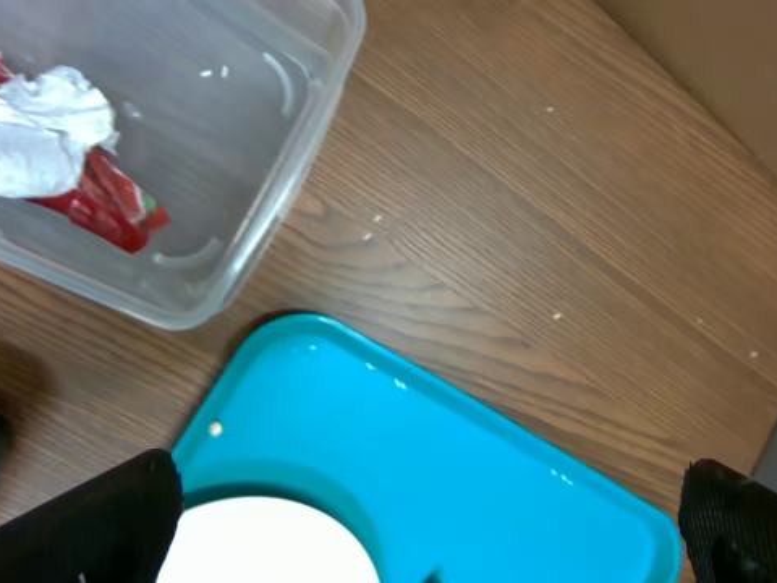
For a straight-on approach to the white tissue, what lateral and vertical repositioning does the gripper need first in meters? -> Move 0.21 metres left and 0.03 metres up.
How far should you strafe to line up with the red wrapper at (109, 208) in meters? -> Roughly 0.18 metres left for the red wrapper at (109, 208).
